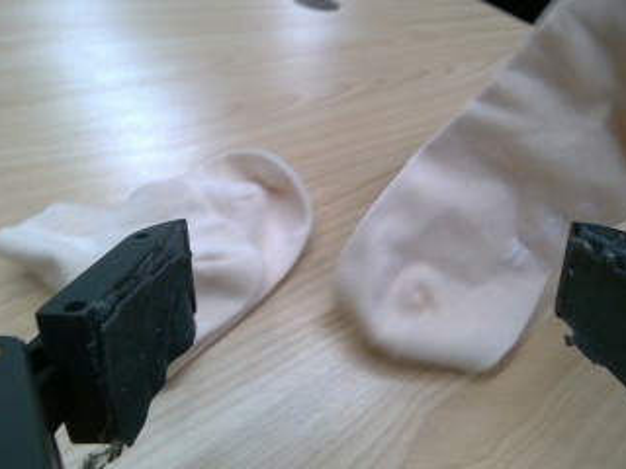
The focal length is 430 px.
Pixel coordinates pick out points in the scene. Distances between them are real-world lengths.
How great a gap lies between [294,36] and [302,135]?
158mm

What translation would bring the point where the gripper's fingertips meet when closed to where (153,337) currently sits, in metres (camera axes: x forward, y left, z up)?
(-0.034, 0.044, -0.011)

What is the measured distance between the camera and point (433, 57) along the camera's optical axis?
0.387 metres

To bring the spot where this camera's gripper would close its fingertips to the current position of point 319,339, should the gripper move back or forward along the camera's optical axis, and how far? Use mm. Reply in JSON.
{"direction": "forward", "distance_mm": 53}

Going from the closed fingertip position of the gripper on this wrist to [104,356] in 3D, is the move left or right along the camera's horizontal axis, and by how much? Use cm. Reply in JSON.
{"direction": "left", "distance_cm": 4.6}

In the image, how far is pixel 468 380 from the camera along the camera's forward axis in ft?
0.532

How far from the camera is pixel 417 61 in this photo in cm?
37.5

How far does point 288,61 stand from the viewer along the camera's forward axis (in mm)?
334

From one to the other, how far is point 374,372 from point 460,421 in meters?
0.035

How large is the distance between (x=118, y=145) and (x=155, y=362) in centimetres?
18.4

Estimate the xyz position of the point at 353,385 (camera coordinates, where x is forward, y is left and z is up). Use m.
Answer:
(0.155, -0.015, -0.056)

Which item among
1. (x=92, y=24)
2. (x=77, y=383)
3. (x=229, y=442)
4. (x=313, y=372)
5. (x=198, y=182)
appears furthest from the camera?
(x=92, y=24)

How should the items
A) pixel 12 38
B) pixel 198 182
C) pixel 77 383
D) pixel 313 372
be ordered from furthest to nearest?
pixel 12 38
pixel 198 182
pixel 313 372
pixel 77 383

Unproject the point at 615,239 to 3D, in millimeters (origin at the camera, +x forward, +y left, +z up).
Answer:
(78, -58, -1)

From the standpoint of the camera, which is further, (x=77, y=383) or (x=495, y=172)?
(x=495, y=172)

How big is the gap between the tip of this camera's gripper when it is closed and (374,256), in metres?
0.054

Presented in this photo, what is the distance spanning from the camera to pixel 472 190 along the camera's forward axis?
0.166 meters

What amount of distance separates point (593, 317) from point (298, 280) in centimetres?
12.2

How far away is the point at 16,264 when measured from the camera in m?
0.171

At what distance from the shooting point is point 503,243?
0.558 feet

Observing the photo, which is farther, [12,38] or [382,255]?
[12,38]

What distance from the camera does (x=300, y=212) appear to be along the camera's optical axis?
0.201m

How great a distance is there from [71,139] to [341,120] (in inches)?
6.26

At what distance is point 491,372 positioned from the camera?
0.545ft

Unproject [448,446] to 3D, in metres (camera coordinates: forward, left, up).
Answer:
(0.144, -0.047, -0.073)

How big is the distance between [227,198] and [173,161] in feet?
0.176
